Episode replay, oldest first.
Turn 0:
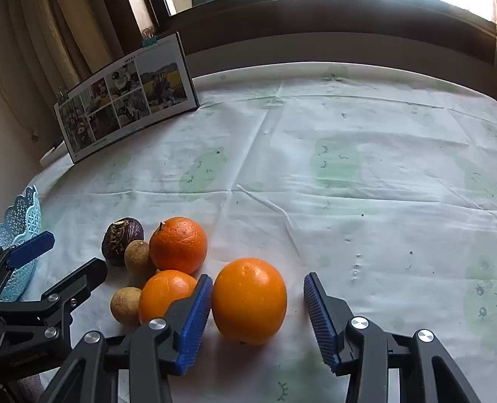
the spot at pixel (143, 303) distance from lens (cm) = 10.6
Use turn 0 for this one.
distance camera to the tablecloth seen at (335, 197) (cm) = 16.0
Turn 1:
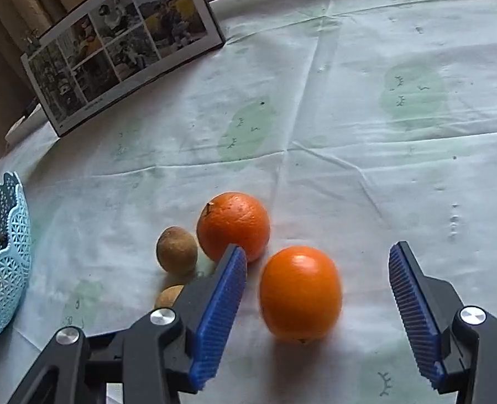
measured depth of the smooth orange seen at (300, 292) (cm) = 12.3
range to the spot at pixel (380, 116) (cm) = 19.7
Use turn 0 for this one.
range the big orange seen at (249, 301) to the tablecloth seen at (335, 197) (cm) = 10.3
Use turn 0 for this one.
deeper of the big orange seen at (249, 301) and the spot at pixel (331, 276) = spot at pixel (331, 276)
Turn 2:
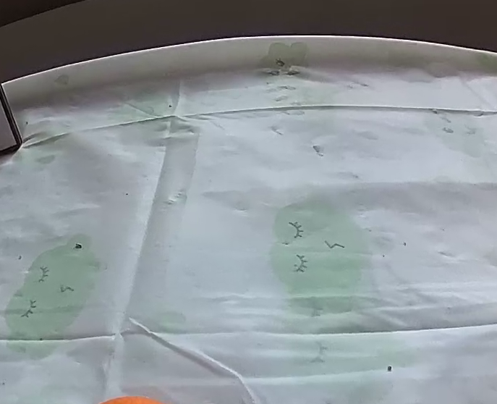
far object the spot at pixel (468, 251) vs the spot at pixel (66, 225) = spot at pixel (66, 225)
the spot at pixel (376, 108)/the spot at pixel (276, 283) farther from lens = spot at pixel (376, 108)
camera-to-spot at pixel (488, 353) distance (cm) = 14.7
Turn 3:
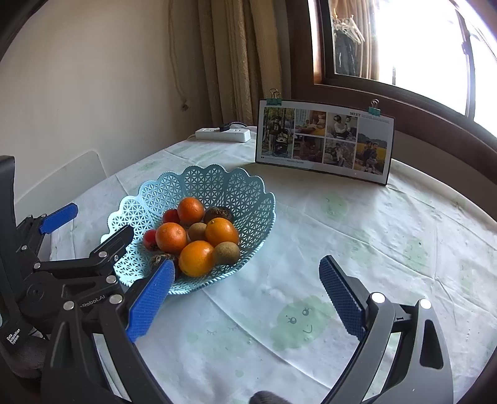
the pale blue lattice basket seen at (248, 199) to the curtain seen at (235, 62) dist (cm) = 72.3
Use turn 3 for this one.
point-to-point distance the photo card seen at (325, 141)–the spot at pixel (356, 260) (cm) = 24.5
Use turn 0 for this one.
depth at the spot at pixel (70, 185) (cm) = 31.1
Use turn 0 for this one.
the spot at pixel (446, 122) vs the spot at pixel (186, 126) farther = spot at pixel (186, 126)
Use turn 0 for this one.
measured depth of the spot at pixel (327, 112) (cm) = 24.6
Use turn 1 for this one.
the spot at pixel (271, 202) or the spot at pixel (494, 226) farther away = spot at pixel (271, 202)
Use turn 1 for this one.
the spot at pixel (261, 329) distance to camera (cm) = 15.6
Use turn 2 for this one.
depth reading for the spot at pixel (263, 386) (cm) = 14.3
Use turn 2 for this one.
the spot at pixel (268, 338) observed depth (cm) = 15.9
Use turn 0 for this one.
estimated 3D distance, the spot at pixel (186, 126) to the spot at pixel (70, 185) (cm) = 22.9
